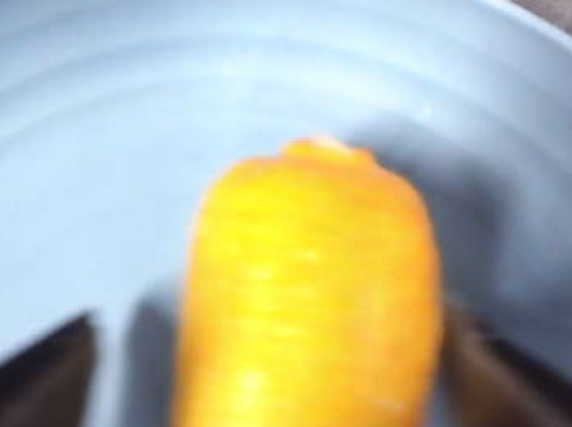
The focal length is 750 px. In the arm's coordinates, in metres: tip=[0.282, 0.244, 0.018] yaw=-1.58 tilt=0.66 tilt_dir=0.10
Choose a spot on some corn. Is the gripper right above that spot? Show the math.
Corn: pixel (304, 351)
Where the gripper would land: (274, 329)
Error right in the image: about 0.007 m
Error up in the image: about -0.006 m
Image right, in the arm's axes = (cos(yaw), sin(yaw)) = (cos(-1.58), sin(-1.58)) = (-0.009, -1.000)
Image up, in the arm's axes = (-sin(yaw), cos(yaw)) = (1.000, -0.009)
Move = error right * image right + error up * image up = 0.007 * (-0.009, -1.000) + (-0.006) * (1.000, -0.009) = (-0.006, -0.007) m
Target = tip + move = (0.282, 0.244) + (-0.006, -0.007) = (0.276, 0.237) m
Distance to move = sqrt((-0.006)^2 + (-0.007)^2) = 0.009 m
Lined up (within 0.02 m)? 0.009 < 0.02, so yes
